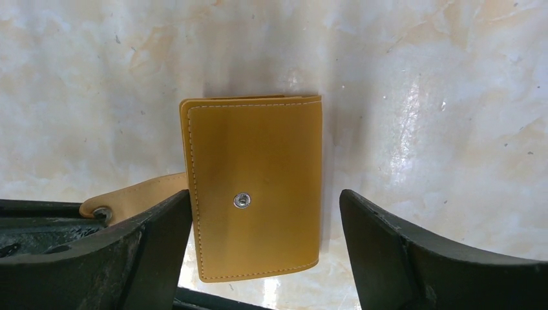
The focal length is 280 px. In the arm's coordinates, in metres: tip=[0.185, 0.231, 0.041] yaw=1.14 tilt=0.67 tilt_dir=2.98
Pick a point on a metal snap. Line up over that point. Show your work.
Metal snap: at (242, 199)
Going straight down, the gripper lands at: (266, 195)
Gap right in the image ≈ -0.011 m
Gap up in the image ≈ 0.000 m
Image right, in the arm's axes = (cos(yaw), sin(yaw)) = (cos(1.14), sin(1.14)) = (0.418, 0.909)
Image up, in the arm's axes = (-sin(yaw), cos(yaw)) = (-0.909, 0.418)
Move = gap right · image right + gap up · image up = -0.011 · (0.418, 0.909) + 0.000 · (-0.909, 0.418) = (-0.005, -0.010) m
Target = tip + move = (0.185, 0.231) + (-0.005, -0.010) = (0.180, 0.221) m
Length of the move = √((-0.005)² + (-0.010)²) = 0.011 m
Lined up before the move (within 0.02 m)? 0.011 < 0.02, so yes
